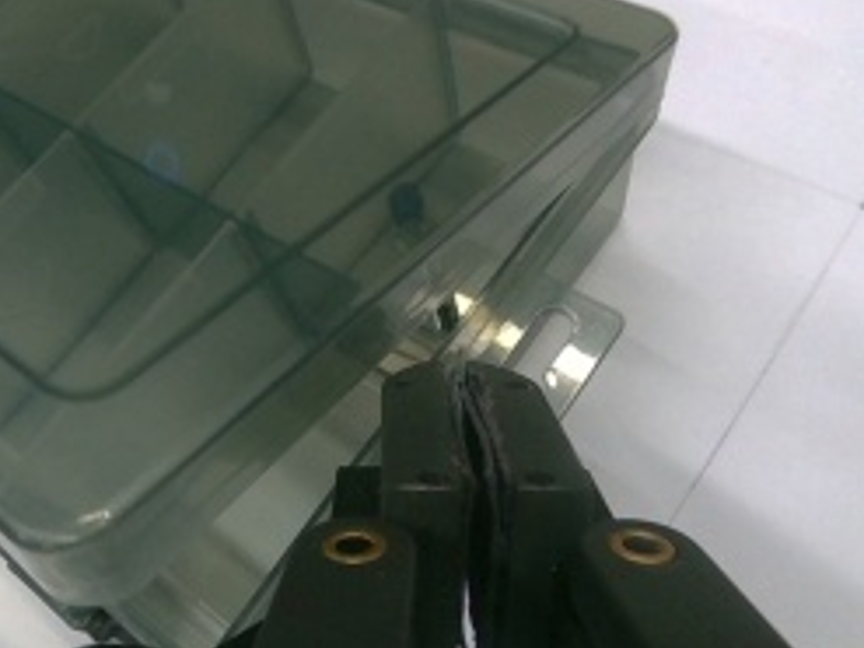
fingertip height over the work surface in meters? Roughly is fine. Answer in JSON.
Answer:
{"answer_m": 0.04}
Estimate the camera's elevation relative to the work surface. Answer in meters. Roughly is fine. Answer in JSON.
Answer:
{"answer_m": 0.15}
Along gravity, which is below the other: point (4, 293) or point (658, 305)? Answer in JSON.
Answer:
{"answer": "point (658, 305)"}
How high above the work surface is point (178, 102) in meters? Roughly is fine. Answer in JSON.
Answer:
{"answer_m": 0.03}
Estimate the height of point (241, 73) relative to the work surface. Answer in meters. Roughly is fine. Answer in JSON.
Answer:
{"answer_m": 0.02}
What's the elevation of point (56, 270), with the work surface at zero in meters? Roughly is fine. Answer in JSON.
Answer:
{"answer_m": 0.02}
